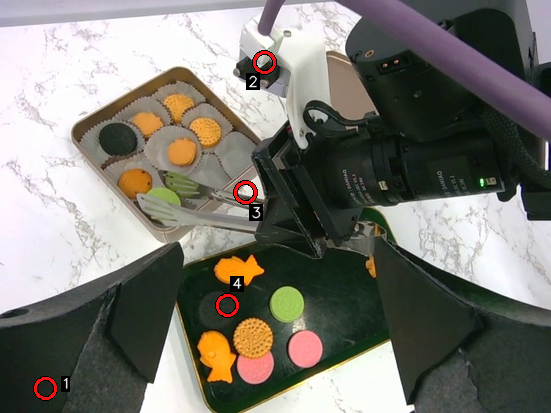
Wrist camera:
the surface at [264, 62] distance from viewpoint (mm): 199
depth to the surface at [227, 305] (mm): 417
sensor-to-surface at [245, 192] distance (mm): 489
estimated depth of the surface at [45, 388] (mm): 67
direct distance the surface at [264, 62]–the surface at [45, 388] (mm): 184
